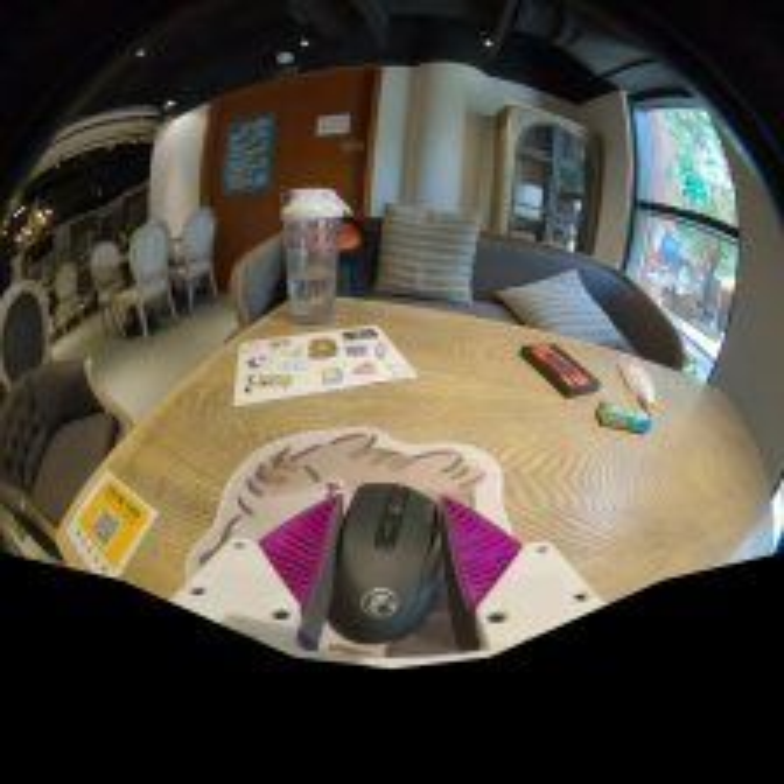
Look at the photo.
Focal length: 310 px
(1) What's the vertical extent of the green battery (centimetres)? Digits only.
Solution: 2.3
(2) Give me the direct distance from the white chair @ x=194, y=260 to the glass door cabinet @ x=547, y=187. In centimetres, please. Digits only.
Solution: 321.5
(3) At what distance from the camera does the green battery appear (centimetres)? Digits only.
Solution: 30.5
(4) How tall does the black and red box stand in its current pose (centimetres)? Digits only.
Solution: 1.7
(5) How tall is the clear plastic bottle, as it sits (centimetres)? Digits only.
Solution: 21.1
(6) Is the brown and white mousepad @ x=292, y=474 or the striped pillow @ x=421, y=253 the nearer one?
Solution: brown and white mousepad
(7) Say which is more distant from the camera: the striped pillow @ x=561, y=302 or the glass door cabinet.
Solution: glass door cabinet
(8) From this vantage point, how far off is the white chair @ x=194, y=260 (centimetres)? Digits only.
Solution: 233.8
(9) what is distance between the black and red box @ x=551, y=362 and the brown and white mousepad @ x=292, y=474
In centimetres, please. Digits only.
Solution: 38.2
